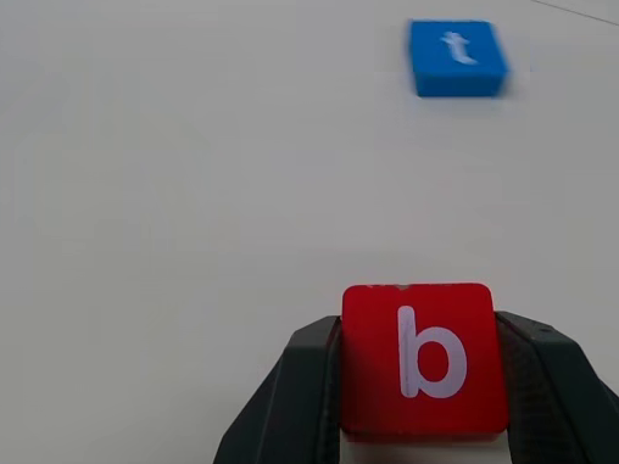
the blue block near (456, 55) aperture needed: 1.3 inches
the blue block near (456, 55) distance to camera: 6.6 inches
